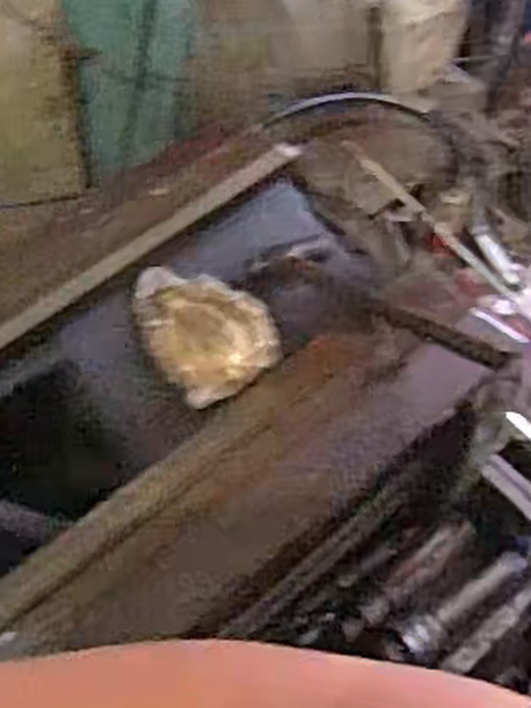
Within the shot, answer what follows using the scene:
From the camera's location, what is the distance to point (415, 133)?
1.198 m

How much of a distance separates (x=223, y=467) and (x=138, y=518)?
0.269 feet

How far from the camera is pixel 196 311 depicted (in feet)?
3.025

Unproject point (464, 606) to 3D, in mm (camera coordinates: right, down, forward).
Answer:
(192, 242, 1031)

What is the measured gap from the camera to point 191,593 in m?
0.785

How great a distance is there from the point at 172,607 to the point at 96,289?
297mm

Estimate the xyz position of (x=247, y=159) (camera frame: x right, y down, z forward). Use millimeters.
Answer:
(-18, -204, 953)

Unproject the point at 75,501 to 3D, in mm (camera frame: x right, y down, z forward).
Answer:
(-185, 138, 919)

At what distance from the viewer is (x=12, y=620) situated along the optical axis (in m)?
0.713

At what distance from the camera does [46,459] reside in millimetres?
909

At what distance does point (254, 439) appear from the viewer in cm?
80.7

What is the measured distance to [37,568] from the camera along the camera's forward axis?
0.724 m

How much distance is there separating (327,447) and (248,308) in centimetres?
18.5

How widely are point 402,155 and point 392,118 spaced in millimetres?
51

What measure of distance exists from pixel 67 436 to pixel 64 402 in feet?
0.107

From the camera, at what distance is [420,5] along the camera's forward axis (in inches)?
43.31

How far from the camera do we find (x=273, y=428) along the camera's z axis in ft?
2.662
